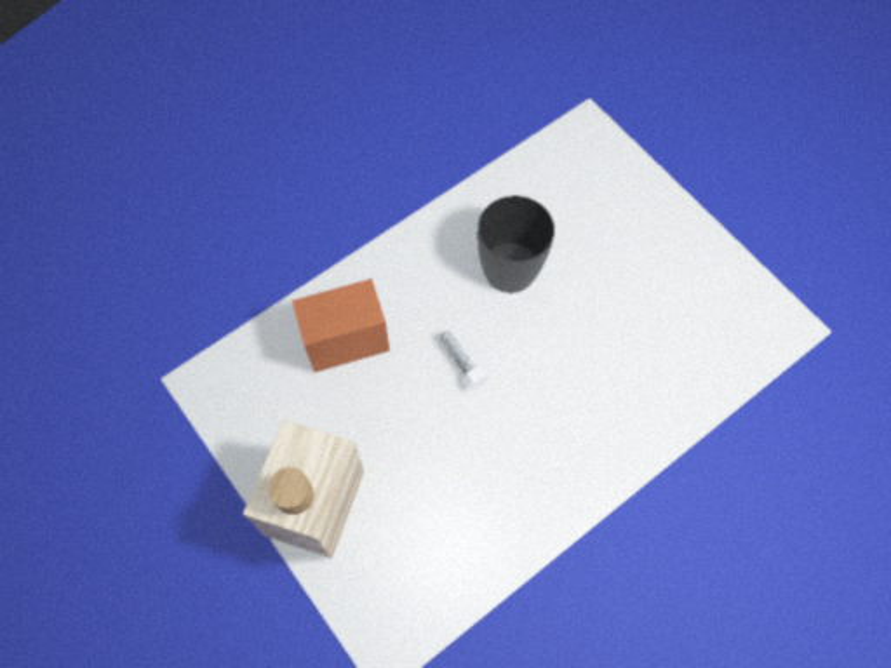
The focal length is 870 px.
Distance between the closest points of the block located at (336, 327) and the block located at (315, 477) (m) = 0.06
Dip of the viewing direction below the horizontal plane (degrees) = 66
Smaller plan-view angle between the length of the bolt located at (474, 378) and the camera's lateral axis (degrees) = 57
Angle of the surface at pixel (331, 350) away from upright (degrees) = 0
